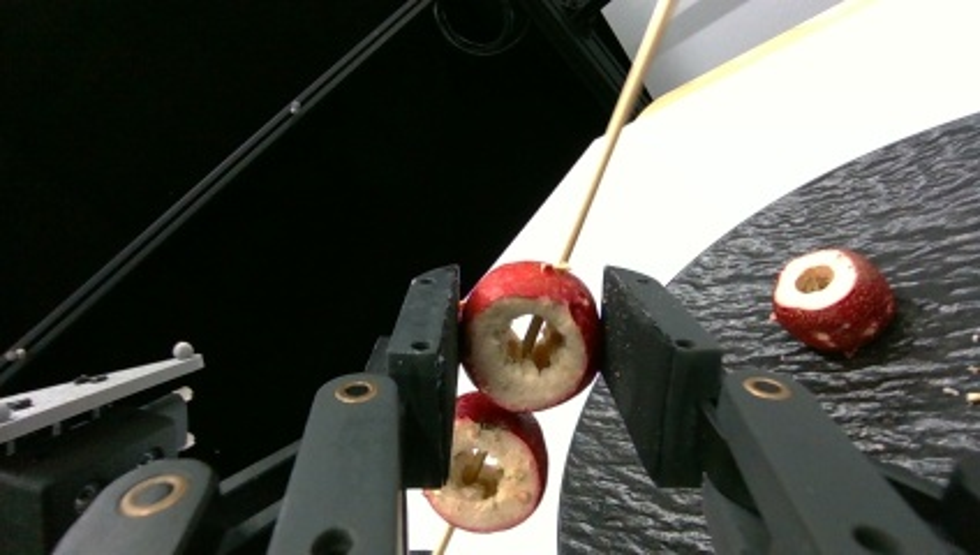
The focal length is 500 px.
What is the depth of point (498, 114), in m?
1.485
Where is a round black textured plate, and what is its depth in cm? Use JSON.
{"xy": [893, 206], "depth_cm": 16.5}
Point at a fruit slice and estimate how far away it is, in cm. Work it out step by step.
Position in the image: (830, 294)
Edge pixels: (792, 259), (872, 339)
Span in pixels = sqrt((872 - 792)^2 + (339 - 259)^2) = 113 px
Physical span: about 3.2 cm
Distance from the camera = focal length * physical span / span in pixels = 500 * 3.2 / 113 = 14.2 cm
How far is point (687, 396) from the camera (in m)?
0.074
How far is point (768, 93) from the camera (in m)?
0.338
